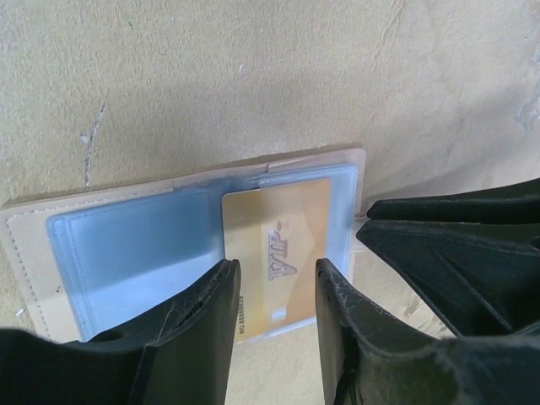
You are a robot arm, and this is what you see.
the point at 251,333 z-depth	19.6cm
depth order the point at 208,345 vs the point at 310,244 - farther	The point at 310,244
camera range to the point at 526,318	14.4cm
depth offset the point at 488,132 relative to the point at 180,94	9.6cm
